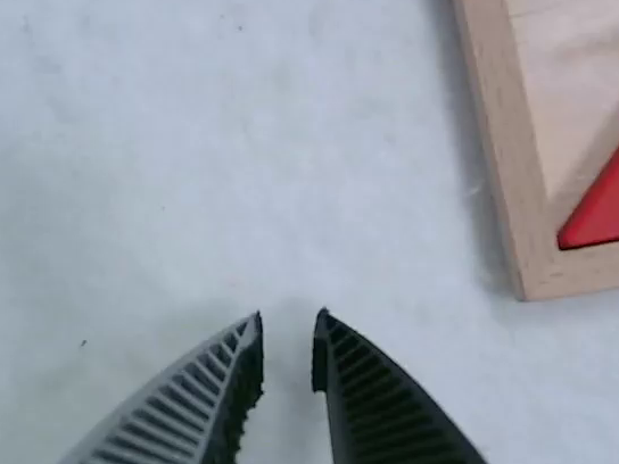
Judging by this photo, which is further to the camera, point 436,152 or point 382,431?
point 436,152

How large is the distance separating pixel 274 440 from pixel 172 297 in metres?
0.055

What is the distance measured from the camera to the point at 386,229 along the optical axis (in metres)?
0.151

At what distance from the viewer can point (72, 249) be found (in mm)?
161

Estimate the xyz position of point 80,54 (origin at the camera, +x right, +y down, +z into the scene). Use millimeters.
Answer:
(-74, -57, 164)

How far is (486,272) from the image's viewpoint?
14.9 cm

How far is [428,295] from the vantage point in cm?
15.0

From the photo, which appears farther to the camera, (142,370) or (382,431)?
(142,370)

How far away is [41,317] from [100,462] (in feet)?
0.310

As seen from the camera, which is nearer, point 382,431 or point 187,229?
point 382,431

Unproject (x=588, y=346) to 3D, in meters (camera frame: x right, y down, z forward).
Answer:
(0.078, 0.032, 0.148)

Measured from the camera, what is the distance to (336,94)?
0.152 meters

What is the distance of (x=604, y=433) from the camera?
146 mm

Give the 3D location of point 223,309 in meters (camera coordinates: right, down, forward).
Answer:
(-0.026, 0.024, 0.154)

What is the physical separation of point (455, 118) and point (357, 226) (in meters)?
0.041

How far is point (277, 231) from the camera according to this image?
15.3 centimetres

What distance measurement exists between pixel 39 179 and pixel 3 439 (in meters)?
0.085

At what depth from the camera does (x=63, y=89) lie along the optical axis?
6.37 inches

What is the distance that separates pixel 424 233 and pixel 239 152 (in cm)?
6.0

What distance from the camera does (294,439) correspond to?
15.9 cm

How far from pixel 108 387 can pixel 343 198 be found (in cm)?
9.5
